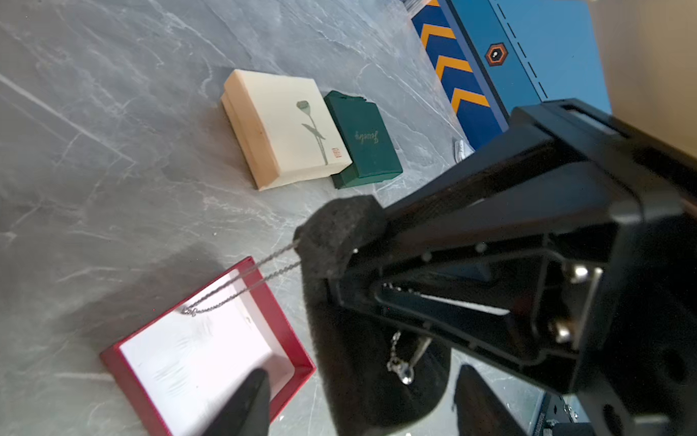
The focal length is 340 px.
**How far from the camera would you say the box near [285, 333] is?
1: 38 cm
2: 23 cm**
2

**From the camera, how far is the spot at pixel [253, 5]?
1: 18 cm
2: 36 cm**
2

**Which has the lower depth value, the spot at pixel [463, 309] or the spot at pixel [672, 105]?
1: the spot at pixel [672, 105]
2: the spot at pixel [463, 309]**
1

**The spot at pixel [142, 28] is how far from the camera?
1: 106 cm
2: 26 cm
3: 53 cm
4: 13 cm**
2

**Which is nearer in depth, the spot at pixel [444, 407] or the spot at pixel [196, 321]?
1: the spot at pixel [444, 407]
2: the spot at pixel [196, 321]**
2

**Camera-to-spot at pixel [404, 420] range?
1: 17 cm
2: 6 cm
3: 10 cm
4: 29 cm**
3

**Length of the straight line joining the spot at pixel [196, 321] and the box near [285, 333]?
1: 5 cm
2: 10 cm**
1

